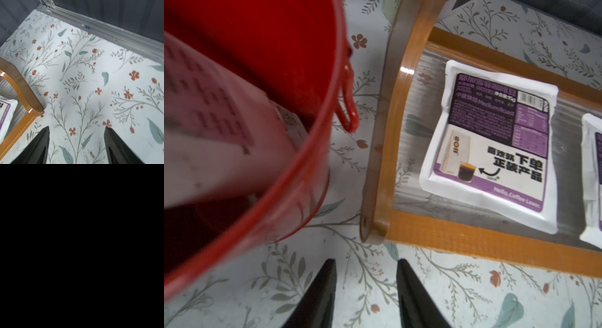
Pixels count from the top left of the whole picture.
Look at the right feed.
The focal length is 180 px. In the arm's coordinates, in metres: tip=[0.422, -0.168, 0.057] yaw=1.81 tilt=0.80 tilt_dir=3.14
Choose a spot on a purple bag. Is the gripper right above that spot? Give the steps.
Purple bag: at (495, 141)
Spot straight below the gripper: (350, 255)
Offset right in the picture ≈ 0.103 m
Offset up in the picture ≈ 0.078 m
Picture right, in the arm's axes = (cos(yaw), sin(yaw)) = (cos(1.81), sin(1.81)) = (-0.237, 0.972)
Picture up, in the arm's axes = (-sin(yaw), cos(yaw)) = (-0.972, -0.237)
Move = offset right × picture right + offset up × picture up = 0.103 × (-0.237, 0.972) + 0.078 × (-0.972, -0.237) = (-0.100, 0.082) m
Goal = tip + move = (0.422, -0.168) + (-0.100, 0.082) = (0.322, -0.086) m
Distance to move = √((-0.100)² + 0.082²) = 0.129 m
Lined up (within 0.02 m)? 0.129 ≥ 0.02, so no
